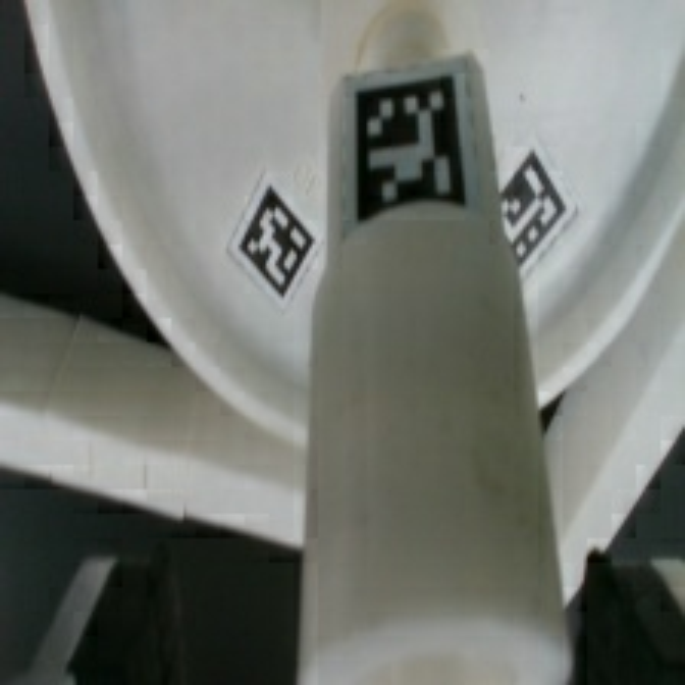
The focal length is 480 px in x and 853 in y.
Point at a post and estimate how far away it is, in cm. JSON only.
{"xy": [429, 399], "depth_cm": 7.1}
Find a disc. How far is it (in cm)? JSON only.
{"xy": [185, 154], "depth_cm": 15.9}
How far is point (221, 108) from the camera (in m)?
0.153
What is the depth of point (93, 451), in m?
0.180
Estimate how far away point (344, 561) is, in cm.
6.9
